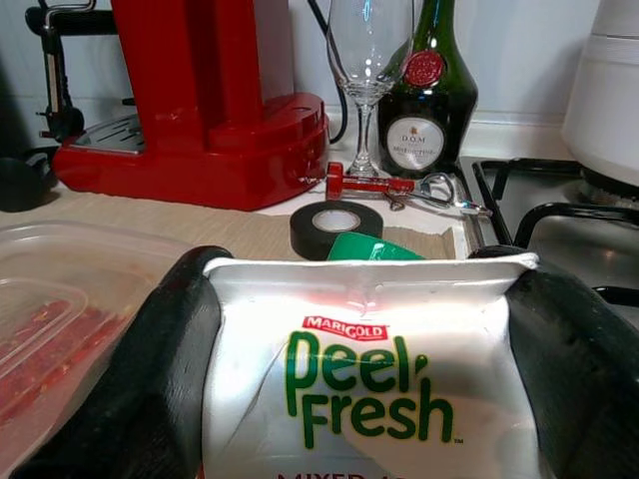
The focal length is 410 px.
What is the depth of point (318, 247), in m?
0.290
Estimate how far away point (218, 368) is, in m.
0.078
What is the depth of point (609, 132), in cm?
29.0
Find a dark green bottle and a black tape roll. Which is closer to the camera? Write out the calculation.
Dark green bottle: pixel (424, 114), depth ≈ 38.2 cm
Black tape roll: pixel (318, 224), depth ≈ 31.3 cm
Depths: 31.3 < 38.2
Answer: black tape roll
